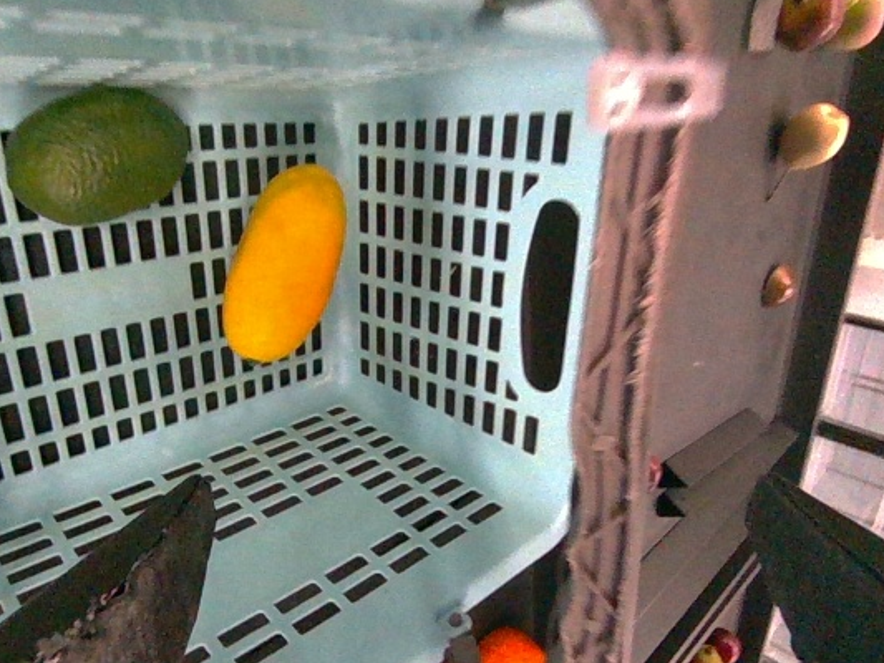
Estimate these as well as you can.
The maximum extent of the brighter pebbled green fruit @ (98,154) is roughly 3.0 in.
Measured in 3D, the distance from the brighter pebbled green fruit @ (98,154) to the basket @ (385,468) is 9.1 in.
Looking at the brighter pebbled green fruit @ (98,154) and the basket @ (385,468), what sits nearer the lens is the brighter pebbled green fruit.
